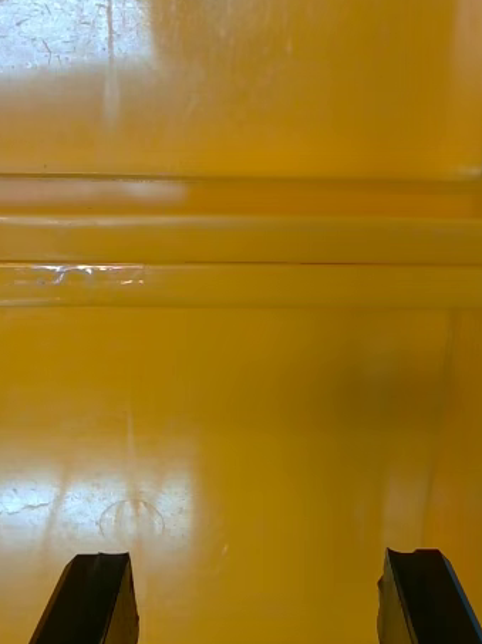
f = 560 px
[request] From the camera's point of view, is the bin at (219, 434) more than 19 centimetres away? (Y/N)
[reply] Y.
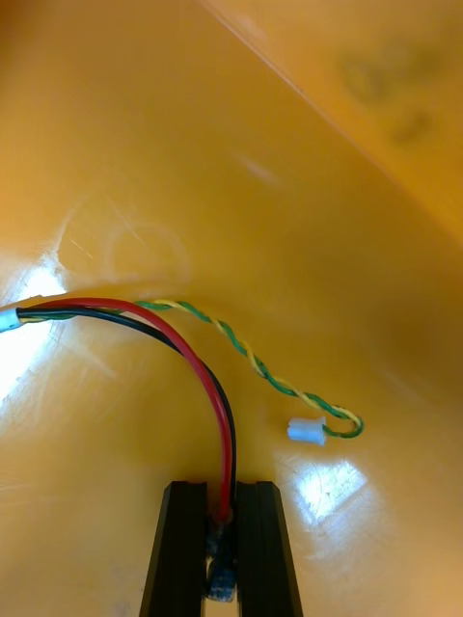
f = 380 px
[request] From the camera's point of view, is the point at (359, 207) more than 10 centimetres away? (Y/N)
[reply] N.
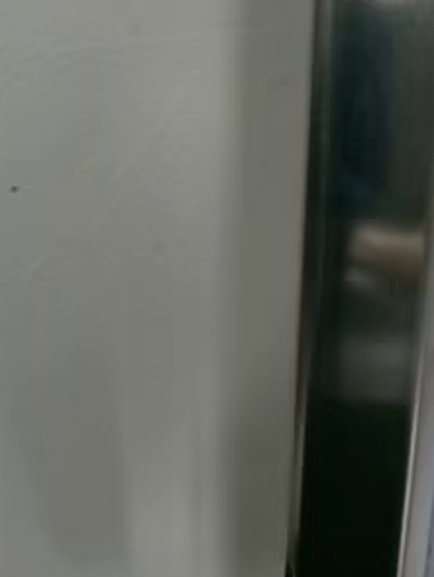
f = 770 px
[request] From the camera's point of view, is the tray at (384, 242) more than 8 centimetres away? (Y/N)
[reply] N.
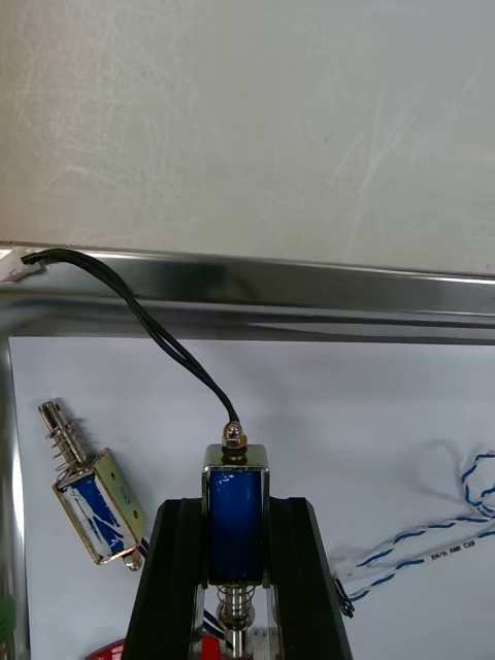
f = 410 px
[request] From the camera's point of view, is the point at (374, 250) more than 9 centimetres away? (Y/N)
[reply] Y.
